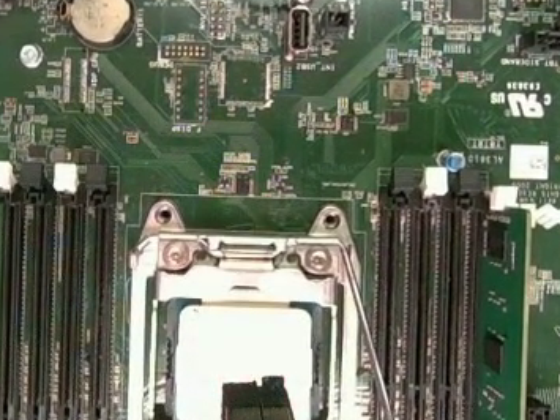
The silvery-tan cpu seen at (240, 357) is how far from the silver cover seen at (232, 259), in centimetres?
3.1 cm
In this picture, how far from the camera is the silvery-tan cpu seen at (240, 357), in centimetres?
20.5 cm
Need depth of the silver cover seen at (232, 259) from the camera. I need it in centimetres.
20.5 cm
